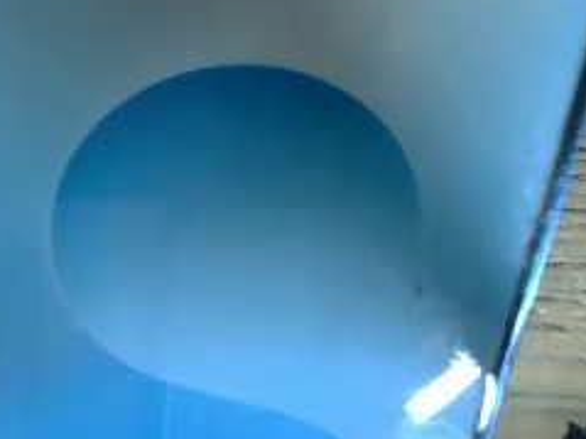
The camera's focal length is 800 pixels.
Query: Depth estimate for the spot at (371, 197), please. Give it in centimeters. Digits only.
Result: 9.7
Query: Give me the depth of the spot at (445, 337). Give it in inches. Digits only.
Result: 4.3
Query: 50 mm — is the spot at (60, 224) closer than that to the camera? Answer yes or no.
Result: no
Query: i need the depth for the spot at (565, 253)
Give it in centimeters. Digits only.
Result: 11.5
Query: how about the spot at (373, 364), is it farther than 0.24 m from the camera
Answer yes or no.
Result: no
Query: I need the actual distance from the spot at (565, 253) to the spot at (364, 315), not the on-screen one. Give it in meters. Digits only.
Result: 0.031
